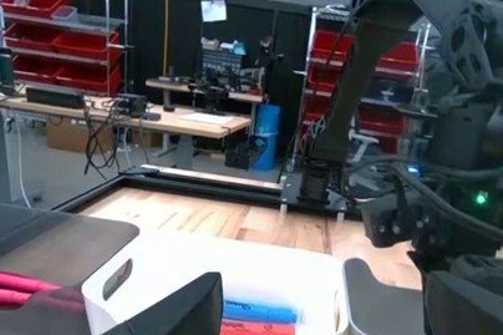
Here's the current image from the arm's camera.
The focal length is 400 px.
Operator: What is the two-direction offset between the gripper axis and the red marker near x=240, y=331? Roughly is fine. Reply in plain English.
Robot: 2 in left and 7 in down, then it's aligned.
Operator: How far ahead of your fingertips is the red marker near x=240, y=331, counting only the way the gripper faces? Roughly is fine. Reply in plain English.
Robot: About 9 in, forward only.
